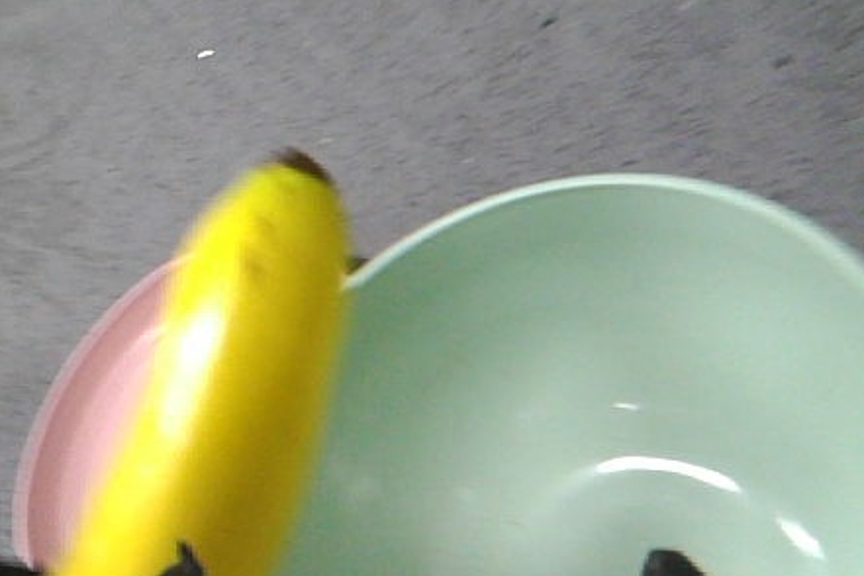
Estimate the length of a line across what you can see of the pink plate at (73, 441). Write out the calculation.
Physical size ≈ 14.8 cm
Edge pixels: (18, 549), (155, 269)
Size in the image = √((155 - 18)² + (549 - 269)²) = 312 px
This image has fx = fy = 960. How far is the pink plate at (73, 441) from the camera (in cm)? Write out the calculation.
Depth = focal length × physical size / size in the image = 960 × 14.8 / 312 = 45.5 cm
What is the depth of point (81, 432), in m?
0.485
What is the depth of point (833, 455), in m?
0.234
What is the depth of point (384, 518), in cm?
31.6
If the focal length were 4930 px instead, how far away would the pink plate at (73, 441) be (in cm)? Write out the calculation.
Depth = focal length × physical size / size in the image = 4930 × 14.8 / 312 = 233.9 cm
